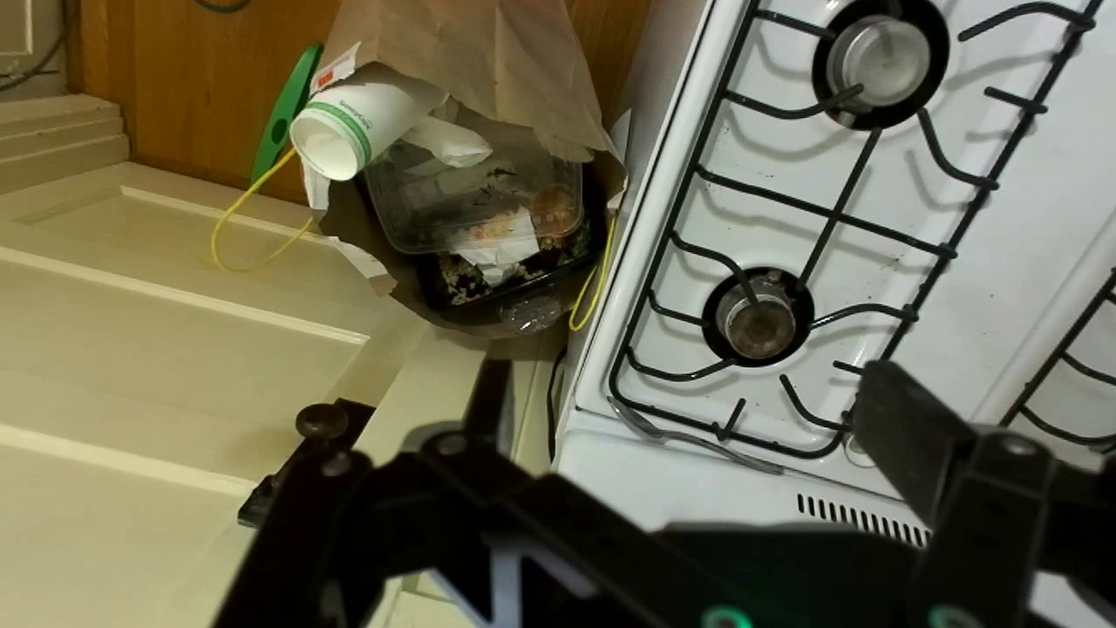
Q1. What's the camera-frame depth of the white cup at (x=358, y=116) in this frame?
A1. approx. 0.525 m

